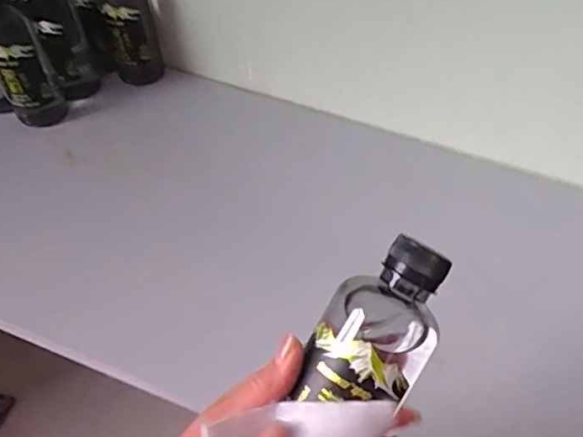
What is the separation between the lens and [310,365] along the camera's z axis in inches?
10.89

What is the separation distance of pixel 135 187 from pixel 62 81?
0.552ft

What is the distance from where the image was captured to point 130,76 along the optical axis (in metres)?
0.769

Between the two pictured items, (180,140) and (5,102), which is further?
(180,140)

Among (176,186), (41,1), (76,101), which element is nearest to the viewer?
(41,1)

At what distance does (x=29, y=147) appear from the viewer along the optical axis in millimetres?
748

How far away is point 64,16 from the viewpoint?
2.362 feet

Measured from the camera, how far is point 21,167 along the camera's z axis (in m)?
0.773

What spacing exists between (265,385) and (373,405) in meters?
0.056

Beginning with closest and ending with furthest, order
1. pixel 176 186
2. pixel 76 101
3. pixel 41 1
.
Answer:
pixel 41 1 → pixel 76 101 → pixel 176 186

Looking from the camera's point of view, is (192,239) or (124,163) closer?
(124,163)

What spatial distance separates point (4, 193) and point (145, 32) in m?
0.300

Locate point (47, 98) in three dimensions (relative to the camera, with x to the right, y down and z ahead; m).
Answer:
(-0.281, -0.137, 0.690)

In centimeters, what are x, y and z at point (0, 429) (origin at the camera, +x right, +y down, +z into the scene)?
(-63.6, 46.7, 127.2)

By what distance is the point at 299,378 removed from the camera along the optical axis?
0.278 meters

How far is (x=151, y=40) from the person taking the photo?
0.732m

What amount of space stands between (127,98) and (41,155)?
130 millimetres

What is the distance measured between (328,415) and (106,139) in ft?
1.958

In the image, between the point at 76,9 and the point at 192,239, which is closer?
the point at 76,9

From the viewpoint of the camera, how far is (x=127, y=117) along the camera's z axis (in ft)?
2.477

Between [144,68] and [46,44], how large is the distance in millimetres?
129

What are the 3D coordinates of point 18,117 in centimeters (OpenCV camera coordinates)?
(-32.3, -11.9, 71.2)

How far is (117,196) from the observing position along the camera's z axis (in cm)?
81.9
